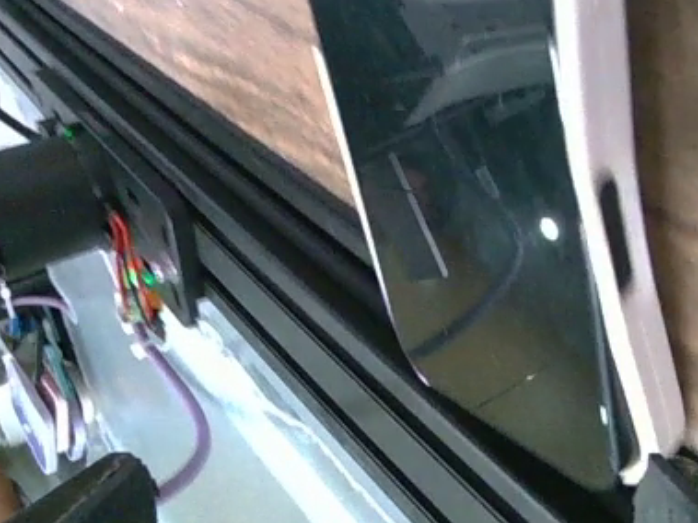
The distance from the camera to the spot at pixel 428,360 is 16 cm.
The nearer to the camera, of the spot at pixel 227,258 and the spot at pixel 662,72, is the spot at pixel 662,72.
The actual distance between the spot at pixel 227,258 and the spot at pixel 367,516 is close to 11 cm.
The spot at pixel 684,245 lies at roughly 11 cm from the camera.
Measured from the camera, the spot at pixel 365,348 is 22 cm away.
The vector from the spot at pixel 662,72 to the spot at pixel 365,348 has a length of 13 cm.
